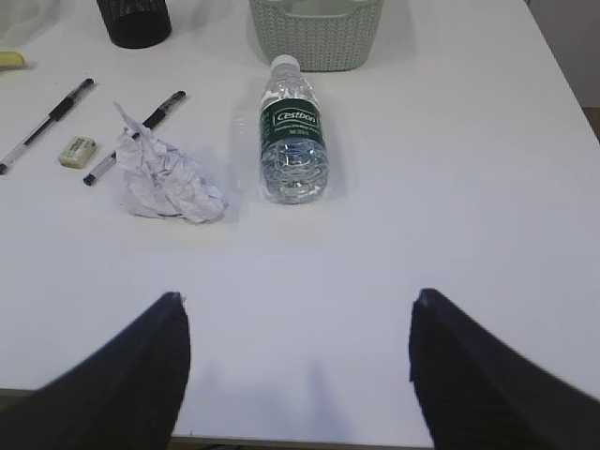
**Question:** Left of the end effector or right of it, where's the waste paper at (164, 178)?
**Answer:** Left

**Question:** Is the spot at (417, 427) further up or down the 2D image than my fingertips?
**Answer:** Down

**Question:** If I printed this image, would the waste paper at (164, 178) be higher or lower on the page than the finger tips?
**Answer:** Higher

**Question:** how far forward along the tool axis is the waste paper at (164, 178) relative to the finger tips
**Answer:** Around 10.5 inches

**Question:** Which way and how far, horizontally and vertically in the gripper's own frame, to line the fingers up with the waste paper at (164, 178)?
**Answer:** Left 4.2 inches / down 2.6 inches

